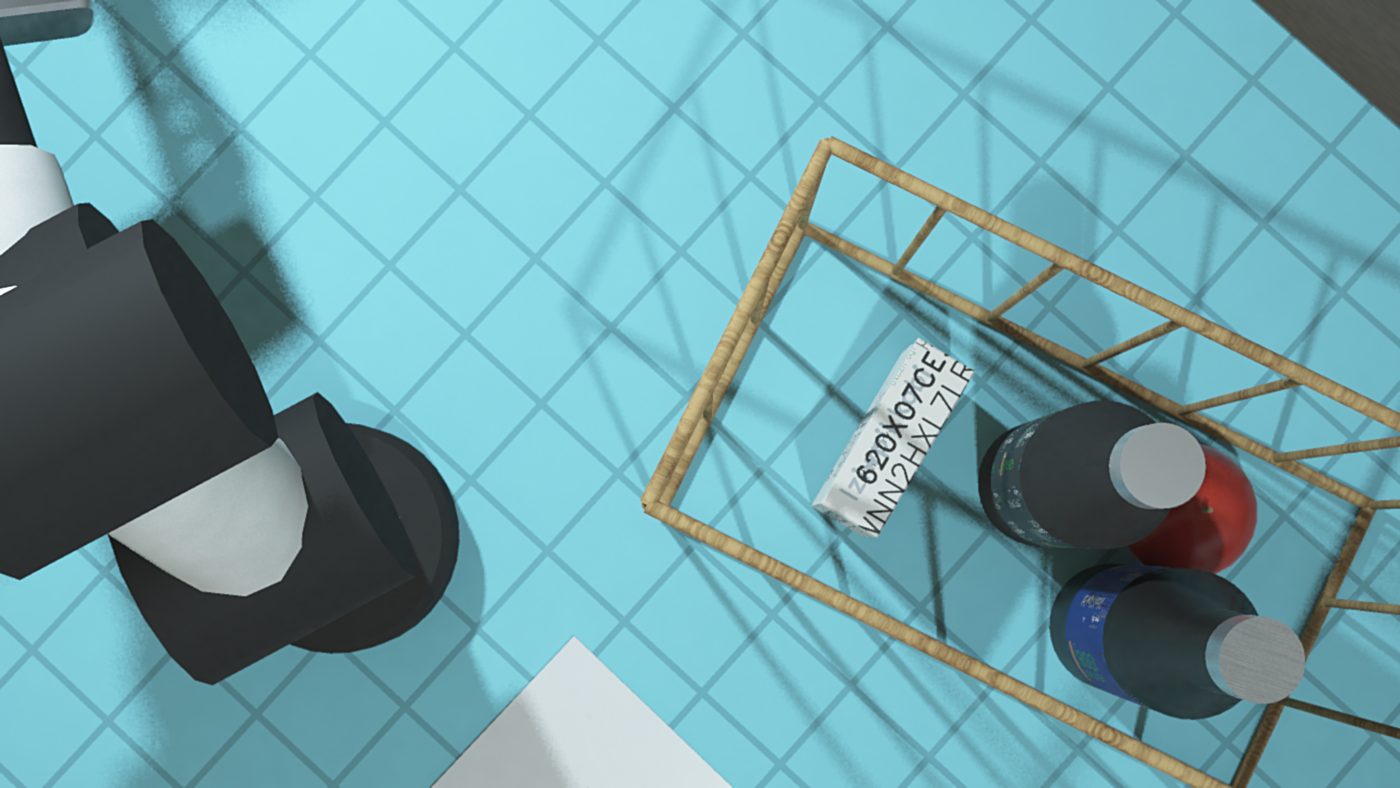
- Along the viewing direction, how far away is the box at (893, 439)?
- 31.1 in
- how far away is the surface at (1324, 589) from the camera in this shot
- 33.5 in
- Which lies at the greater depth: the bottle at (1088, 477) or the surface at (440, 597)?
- the surface at (440, 597)
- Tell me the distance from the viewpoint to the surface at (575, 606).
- 33.7 in
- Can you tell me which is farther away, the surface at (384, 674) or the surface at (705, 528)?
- the surface at (384, 674)
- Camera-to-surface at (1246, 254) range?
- 34.2 in
